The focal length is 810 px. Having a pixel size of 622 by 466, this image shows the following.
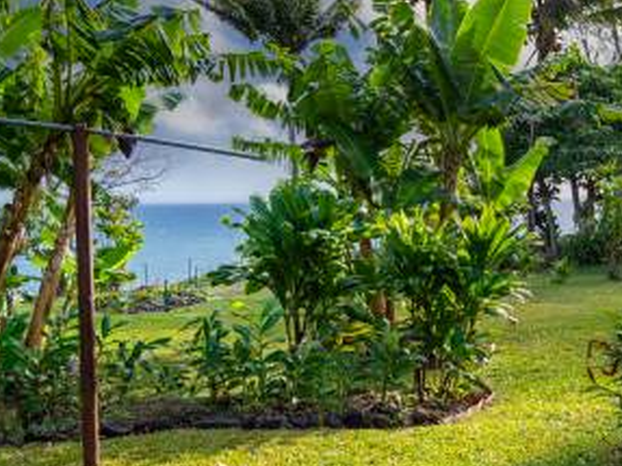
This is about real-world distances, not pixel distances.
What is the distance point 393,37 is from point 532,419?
13.3ft

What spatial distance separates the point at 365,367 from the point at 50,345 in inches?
87.9

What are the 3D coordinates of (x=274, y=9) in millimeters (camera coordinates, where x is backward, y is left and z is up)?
(-21431, 921, 5892)

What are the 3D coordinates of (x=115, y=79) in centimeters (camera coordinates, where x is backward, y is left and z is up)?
(-640, 150, 120)

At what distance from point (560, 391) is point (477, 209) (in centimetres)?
228

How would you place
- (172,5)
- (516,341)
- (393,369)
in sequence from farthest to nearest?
(516,341) → (172,5) → (393,369)

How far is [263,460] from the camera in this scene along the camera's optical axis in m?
4.72

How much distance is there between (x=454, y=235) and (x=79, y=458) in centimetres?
290

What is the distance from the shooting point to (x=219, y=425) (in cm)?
557

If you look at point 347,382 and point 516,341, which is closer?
point 347,382

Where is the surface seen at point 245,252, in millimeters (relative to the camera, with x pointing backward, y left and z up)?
(-6051, 467, -142)

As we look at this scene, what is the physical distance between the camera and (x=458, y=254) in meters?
5.67

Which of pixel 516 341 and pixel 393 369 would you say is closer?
pixel 393 369

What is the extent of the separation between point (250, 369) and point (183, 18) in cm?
275

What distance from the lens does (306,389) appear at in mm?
5834

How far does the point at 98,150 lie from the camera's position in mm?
5962

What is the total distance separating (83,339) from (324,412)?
1.83m

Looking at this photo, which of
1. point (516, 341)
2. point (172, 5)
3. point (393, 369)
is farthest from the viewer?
point (516, 341)

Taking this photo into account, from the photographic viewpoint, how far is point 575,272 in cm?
1420

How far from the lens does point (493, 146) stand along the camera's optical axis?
7.63 m

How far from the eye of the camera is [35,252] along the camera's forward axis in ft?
25.1

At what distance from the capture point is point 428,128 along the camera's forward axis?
8.06 metres
